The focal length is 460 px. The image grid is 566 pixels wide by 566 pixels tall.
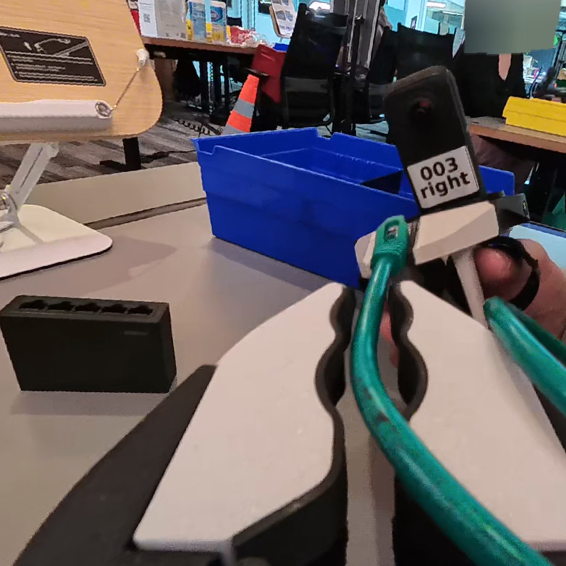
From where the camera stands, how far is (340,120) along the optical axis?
3.46 m

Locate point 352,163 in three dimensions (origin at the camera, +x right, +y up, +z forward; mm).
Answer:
(102, 156, 615)

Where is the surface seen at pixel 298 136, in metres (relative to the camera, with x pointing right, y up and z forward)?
(0.032, 0.186, 0.617)

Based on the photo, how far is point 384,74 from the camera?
326.2 cm

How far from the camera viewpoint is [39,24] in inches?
16.83

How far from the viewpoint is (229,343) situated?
1.165 feet

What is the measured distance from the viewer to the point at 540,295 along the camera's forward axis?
242 millimetres

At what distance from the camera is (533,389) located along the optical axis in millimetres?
78

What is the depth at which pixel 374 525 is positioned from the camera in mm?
211

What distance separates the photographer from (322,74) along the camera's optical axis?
310.0 cm

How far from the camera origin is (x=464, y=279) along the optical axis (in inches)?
7.10
